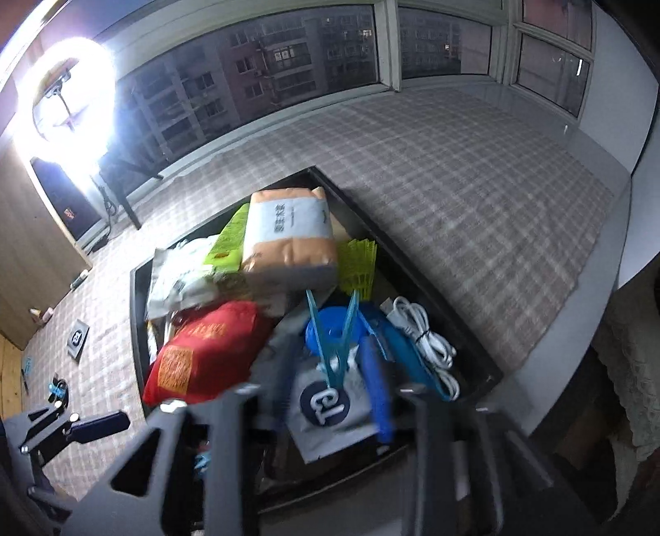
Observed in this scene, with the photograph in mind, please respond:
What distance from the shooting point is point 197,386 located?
0.507 ft

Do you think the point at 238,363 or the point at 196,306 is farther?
the point at 196,306

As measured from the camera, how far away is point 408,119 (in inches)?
18.98

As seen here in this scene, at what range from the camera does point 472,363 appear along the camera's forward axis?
18.3 centimetres

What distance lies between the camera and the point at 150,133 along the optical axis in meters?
0.41

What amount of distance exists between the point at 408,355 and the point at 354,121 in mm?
518

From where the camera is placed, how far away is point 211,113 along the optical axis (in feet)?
1.55

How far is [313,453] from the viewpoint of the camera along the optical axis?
5.93 inches

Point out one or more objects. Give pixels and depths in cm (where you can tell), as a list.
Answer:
- blue clothespin (336, 373)
- stand (66, 103)
- grey ledge (619, 248)
- container (409, 267): 23.0 cm

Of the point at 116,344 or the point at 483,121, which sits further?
the point at 483,121

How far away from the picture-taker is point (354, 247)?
24.2cm

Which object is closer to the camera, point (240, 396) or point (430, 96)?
point (240, 396)

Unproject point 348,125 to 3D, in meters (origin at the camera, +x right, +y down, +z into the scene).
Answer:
(0.041, -0.332, 0.490)

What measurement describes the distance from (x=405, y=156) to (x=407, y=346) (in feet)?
1.14

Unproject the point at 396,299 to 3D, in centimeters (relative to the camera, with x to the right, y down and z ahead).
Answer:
(6.0, 2.0, 22.5)

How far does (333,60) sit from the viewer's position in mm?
502

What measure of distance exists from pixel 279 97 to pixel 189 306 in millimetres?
583

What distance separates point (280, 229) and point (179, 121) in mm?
498
